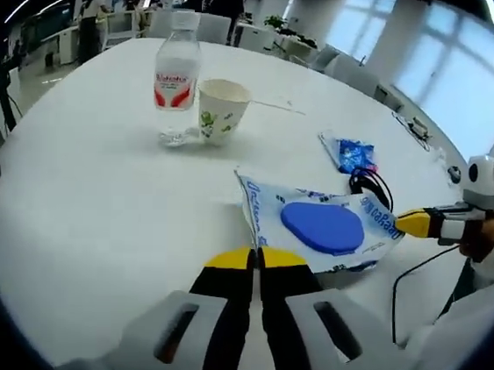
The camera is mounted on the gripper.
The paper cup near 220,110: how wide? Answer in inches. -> 2.4 in
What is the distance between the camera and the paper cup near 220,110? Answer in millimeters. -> 222 mm
